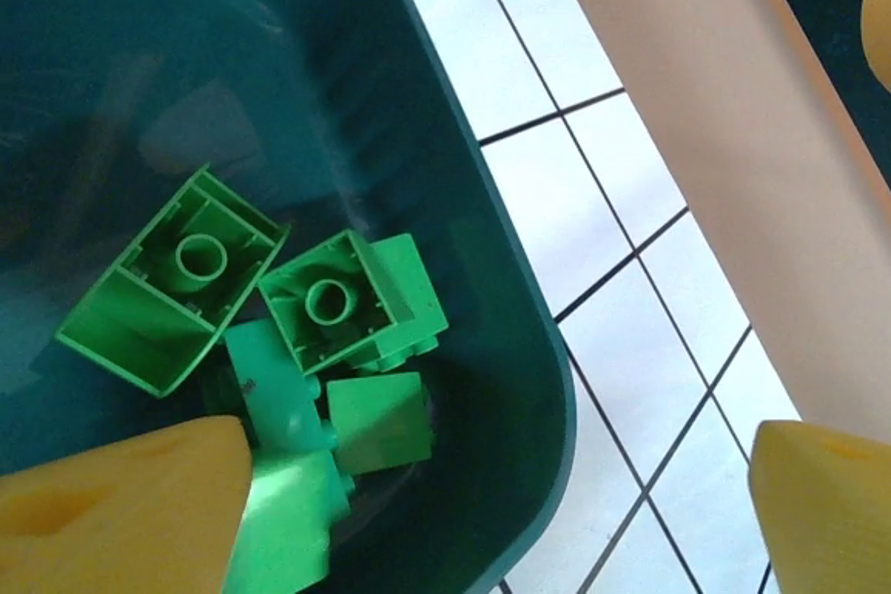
Does the green lego located at [165, 300] measure less than 0.06 m in width? Return a boolean.
true
Is the teal bin located at [207, 8] down or up from the green lego located at [165, 300] as it appears in the image?
up
Looking at the teal bin located at [207, 8], would the green lego located at [165, 300] have to come closer to the camera or go farther from it to end up there?
farther
